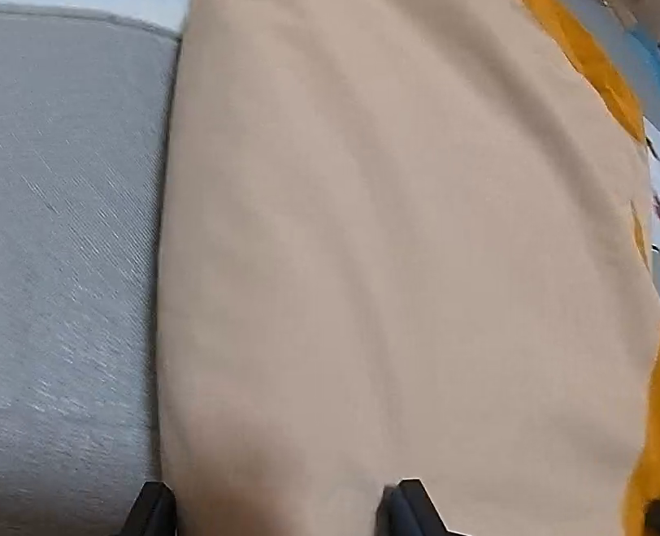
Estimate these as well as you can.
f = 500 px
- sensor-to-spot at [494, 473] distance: 151 millimetres.
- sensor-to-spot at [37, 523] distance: 115 millimetres.
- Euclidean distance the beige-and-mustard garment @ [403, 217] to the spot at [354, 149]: 26 millimetres.
